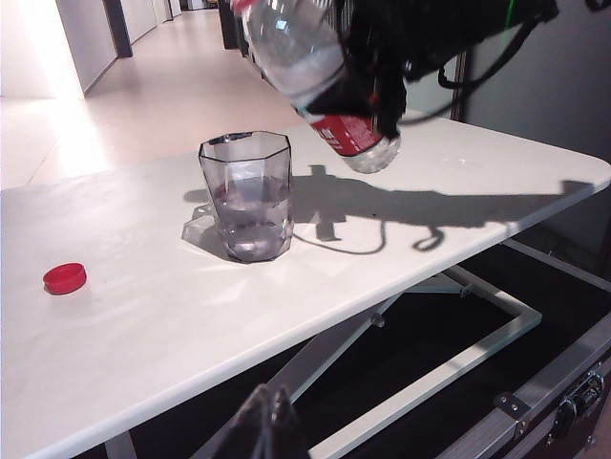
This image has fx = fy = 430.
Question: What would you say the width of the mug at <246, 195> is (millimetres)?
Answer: approx. 69 millimetres

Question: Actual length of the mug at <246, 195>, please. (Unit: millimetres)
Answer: approx. 124 millimetres

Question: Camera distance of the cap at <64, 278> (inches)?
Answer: approx. 14.8 inches

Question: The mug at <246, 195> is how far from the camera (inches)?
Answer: approx. 14.6 inches

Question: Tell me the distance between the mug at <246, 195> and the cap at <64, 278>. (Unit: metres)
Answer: approx. 0.174 metres

